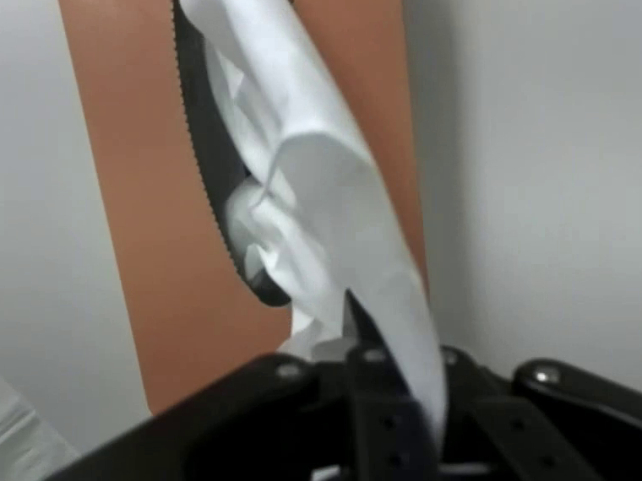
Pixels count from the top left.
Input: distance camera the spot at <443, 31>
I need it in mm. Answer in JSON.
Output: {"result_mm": 343}
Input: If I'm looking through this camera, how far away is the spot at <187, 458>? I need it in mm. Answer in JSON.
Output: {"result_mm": 92}
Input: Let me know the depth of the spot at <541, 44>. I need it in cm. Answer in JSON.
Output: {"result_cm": 35.1}
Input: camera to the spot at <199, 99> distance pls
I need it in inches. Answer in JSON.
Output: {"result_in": 8.3}
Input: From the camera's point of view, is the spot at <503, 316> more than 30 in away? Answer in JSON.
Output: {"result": false}
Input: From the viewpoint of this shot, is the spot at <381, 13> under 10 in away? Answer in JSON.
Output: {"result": true}
